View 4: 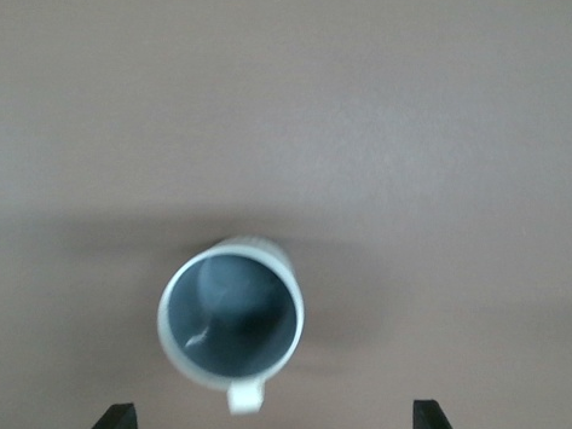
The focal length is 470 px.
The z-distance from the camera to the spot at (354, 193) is 35.5 centimetres.
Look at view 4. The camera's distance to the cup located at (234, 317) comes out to 35.7 centimetres.
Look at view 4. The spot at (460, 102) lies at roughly 34.9 centimetres from the camera.
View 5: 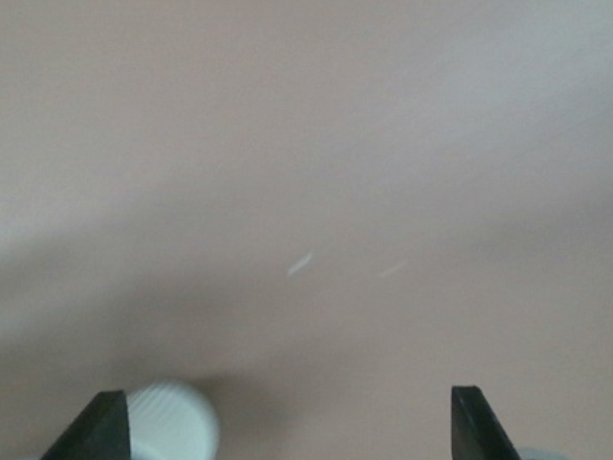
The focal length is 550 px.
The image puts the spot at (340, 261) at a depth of 37.3 centimetres.
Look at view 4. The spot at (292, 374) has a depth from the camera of 36.4 centimetres.
